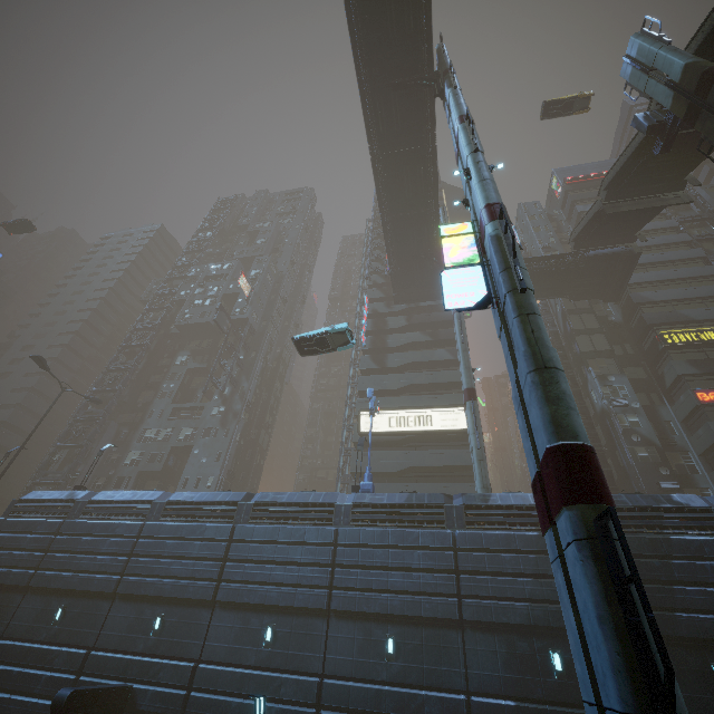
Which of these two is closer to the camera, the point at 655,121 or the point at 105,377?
the point at 655,121

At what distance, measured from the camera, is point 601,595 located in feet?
17.2

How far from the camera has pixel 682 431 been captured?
2986 centimetres

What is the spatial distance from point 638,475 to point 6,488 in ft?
249

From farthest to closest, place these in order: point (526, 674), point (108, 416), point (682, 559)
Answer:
point (108, 416) > point (682, 559) > point (526, 674)

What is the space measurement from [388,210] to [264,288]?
1096 inches

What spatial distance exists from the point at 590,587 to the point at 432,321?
38.8 meters

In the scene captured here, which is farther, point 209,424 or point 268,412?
point 268,412

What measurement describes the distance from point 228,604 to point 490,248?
66.2 feet

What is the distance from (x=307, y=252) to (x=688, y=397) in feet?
212

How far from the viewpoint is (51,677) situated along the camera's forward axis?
17.2 meters

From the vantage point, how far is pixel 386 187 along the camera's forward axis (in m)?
34.1

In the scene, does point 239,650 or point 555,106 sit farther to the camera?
point 555,106

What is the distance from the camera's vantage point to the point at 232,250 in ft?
229

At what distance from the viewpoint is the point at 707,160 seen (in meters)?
56.6

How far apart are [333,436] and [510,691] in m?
58.0

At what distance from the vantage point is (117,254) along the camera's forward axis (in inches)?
3140

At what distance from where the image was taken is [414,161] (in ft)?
105

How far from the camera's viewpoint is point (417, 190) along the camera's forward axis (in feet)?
112

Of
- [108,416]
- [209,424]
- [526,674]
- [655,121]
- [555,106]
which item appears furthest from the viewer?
[108,416]

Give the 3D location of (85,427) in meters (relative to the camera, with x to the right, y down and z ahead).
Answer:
(-33.67, 8.78, 44.25)

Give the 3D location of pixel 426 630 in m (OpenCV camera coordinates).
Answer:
(3.04, 11.95, 15.57)

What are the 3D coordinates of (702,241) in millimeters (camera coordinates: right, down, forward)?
(40108, -13413, 41469)
